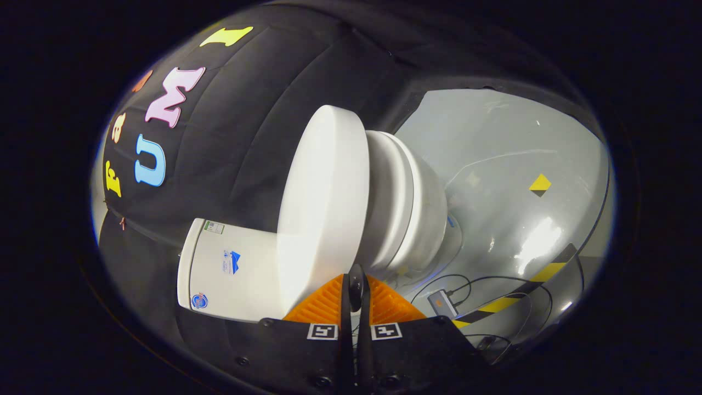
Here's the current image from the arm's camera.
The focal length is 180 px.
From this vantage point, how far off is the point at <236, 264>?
About 38.8 centimetres.
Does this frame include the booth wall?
Yes.
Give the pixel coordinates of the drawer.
No drawer in this image.
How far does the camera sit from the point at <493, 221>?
About 38.2 centimetres.
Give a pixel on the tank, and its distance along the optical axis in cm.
<230, 271>, 35.8 centimetres
